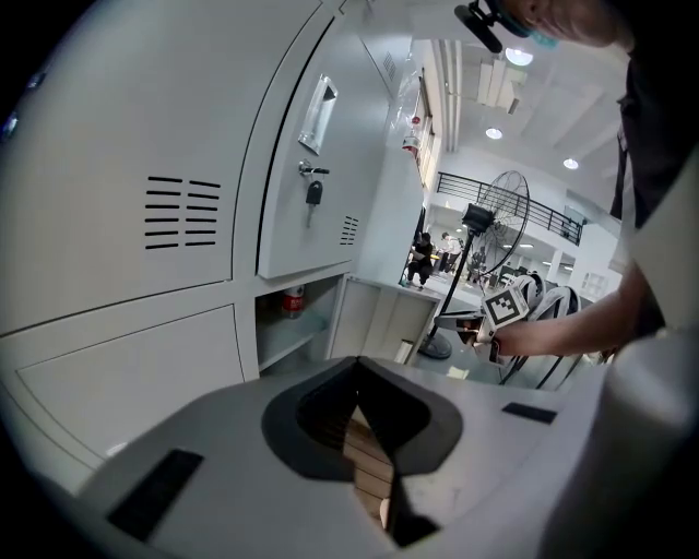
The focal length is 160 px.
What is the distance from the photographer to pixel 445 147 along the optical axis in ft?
11.680

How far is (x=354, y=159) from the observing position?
0.869ft

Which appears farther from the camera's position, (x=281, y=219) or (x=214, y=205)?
(x=281, y=219)

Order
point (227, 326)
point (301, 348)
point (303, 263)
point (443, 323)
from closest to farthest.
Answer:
point (227, 326) → point (303, 263) → point (443, 323) → point (301, 348)

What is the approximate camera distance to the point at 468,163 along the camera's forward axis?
3429mm

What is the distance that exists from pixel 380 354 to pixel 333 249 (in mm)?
349

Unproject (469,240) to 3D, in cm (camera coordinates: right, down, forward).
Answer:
(83.1, -27.8, 101.6)

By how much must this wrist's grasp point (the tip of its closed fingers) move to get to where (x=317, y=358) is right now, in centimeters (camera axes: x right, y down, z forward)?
(-14.0, 24.6, 47.3)

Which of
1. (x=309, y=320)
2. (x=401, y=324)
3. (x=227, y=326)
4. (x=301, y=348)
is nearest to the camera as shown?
(x=227, y=326)

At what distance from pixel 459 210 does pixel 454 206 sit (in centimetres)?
15.4

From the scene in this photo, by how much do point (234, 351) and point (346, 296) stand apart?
300 millimetres

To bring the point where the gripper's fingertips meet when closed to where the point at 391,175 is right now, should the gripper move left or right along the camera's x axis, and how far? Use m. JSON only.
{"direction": "right", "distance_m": 0.104}

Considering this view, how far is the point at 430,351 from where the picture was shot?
1162mm

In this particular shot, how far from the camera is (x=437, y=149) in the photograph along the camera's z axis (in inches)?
131.67

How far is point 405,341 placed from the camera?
453 millimetres

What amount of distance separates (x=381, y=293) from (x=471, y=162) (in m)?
5.447

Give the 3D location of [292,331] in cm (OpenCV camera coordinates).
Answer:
(-18.0, 15.5, 46.7)

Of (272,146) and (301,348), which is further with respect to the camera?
(301,348)

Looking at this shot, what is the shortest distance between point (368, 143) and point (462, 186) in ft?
17.011

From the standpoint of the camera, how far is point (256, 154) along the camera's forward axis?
13.5 centimetres

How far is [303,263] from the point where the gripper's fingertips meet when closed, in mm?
178

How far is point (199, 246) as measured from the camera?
0.405 ft

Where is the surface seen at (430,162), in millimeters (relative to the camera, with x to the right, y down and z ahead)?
(2058, -3084, 3541)

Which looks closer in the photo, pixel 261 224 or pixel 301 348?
pixel 261 224

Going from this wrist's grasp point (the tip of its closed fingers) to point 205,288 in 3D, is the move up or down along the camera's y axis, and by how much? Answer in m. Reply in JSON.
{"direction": "up", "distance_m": 0.044}

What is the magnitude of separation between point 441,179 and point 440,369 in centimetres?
496.0

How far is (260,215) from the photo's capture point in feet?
0.566
